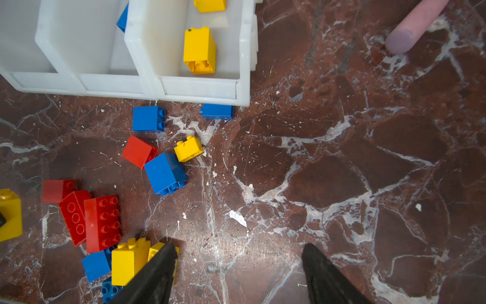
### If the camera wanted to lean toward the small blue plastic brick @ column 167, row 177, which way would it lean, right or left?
left

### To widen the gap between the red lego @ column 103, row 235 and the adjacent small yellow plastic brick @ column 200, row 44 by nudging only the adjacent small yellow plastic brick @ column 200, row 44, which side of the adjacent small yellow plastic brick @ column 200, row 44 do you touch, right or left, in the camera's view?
left

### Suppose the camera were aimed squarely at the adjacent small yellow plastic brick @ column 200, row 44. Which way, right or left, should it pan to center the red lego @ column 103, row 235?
left

